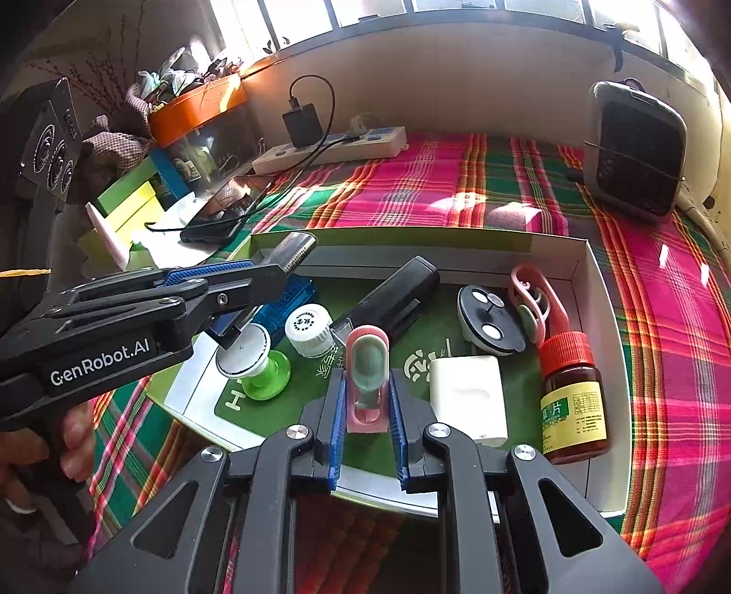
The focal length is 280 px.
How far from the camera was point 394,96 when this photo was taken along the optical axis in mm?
373

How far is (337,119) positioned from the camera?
444 mm

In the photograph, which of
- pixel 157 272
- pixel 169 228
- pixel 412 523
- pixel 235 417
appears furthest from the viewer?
pixel 169 228

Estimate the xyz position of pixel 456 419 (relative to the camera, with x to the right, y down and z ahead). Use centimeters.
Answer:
(3.7, 4.5, 10.2)

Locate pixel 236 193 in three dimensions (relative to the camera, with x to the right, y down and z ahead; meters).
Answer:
(-0.176, -0.157, 0.339)

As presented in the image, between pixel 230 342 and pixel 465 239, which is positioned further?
pixel 465 239

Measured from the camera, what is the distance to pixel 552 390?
96 mm

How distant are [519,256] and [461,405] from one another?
101 millimetres

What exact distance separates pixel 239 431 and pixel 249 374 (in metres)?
0.043

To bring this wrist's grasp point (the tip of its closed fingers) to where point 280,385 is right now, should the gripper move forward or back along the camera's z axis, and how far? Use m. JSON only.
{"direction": "forward", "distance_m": 0.020}

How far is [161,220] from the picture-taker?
27.6 centimetres

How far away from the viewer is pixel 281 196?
33.0 cm

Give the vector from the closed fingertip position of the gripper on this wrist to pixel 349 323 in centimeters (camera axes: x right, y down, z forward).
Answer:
(-0.8, -2.8, 1.0)

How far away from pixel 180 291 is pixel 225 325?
0.148ft

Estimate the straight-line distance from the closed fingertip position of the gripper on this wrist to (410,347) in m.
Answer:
0.037

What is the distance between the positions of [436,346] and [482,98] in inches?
15.93

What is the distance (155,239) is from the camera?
24.5 cm

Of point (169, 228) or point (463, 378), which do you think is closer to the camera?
point (463, 378)

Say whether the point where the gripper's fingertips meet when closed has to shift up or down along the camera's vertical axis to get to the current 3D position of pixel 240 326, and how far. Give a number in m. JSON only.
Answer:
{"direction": "up", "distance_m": 0.026}

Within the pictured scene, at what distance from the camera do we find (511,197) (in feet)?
0.751

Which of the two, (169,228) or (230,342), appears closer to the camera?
(230,342)

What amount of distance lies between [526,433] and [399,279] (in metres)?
0.103

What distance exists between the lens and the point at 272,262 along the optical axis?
5.75 inches

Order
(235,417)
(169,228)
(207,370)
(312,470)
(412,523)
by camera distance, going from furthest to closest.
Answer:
1. (169,228)
2. (207,370)
3. (235,417)
4. (412,523)
5. (312,470)

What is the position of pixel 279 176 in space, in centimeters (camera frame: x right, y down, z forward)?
(-13.1, -20.2, 39.2)

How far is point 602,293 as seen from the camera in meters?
0.105

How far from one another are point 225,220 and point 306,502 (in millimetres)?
296
